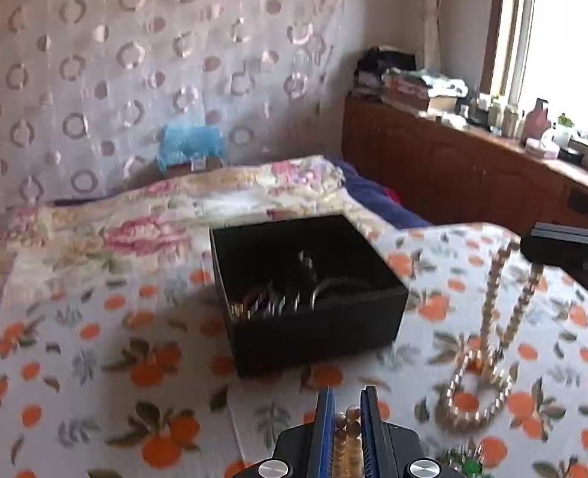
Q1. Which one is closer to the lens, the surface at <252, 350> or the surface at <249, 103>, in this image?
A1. The surface at <252, 350>.

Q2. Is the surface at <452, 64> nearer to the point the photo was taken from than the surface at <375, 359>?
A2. No.

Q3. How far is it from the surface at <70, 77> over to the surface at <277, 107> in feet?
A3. 4.0 feet.

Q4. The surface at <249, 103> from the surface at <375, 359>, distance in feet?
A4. 6.6 feet.

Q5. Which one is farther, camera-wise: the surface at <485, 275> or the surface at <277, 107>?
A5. The surface at <277, 107>.

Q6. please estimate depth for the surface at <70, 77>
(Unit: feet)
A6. 5.0 feet.

